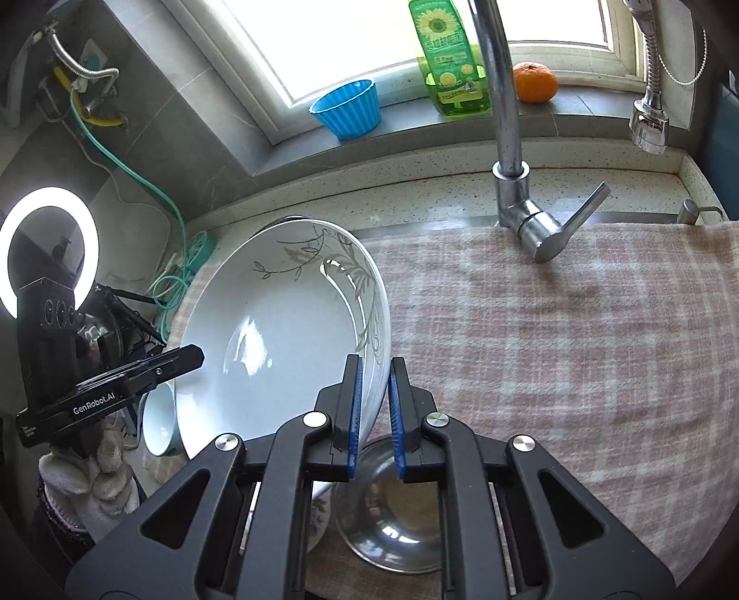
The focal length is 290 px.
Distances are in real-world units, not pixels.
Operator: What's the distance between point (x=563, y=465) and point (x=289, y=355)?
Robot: about 0.228 metres
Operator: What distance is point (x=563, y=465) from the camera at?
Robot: about 0.156 metres
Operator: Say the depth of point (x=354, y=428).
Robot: about 0.078 metres
